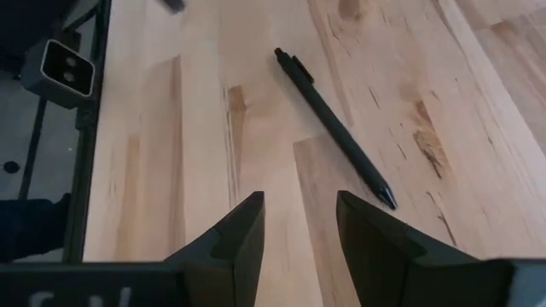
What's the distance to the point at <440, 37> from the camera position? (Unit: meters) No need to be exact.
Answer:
Estimated at 0.18 meters.
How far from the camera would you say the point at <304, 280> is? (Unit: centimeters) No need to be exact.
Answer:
Somewhere near 16 centimeters.
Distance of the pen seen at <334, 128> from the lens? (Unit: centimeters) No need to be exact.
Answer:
Somewhere near 18 centimeters.
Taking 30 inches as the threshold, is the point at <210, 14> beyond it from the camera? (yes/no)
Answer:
No.
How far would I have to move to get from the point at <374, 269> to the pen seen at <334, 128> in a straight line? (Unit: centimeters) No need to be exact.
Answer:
roughly 12 centimeters
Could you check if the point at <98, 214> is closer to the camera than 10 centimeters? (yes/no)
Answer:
No.
